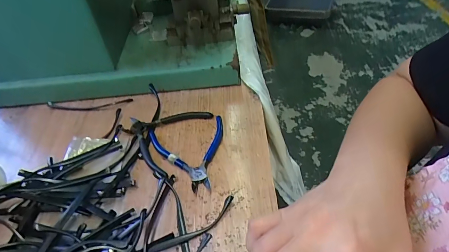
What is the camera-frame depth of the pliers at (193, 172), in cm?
40.6
